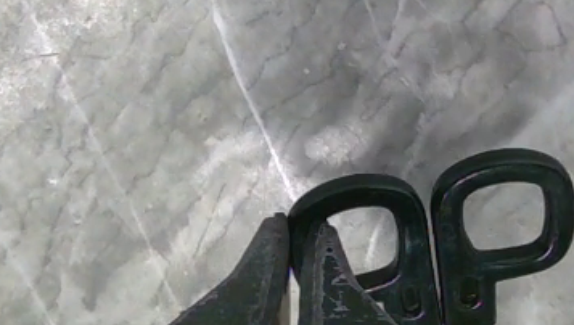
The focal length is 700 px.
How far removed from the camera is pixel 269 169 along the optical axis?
0.178 metres

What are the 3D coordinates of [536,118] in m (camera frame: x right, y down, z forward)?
(0.064, -0.011, 0.173)

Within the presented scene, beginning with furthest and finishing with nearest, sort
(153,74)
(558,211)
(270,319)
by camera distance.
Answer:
(153,74)
(558,211)
(270,319)

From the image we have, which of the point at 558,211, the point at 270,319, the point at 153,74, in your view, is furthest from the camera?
the point at 153,74

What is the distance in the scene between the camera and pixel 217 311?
9.4 cm

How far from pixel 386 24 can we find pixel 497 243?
0.071 meters

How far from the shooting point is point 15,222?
0.184 meters

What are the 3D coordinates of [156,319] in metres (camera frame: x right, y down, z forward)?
(-0.036, 0.044, 0.199)

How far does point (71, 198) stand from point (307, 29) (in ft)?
0.244

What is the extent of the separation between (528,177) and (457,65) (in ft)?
0.124

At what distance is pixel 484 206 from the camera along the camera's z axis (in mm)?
185

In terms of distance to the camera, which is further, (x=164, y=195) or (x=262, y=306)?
(x=164, y=195)

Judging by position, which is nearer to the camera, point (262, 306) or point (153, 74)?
point (262, 306)

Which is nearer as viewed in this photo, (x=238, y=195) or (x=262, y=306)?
(x=262, y=306)

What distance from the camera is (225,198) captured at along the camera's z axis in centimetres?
18.2

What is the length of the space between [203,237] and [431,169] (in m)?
0.063

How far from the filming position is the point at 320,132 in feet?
0.571

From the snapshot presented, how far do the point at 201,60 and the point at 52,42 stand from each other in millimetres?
34

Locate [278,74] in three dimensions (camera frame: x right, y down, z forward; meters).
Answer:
(-0.002, -0.021, 0.167)

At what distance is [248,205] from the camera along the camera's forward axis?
183 mm

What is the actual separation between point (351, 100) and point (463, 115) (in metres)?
0.029

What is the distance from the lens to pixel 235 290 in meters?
0.102

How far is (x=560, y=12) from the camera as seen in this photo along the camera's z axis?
0.529ft
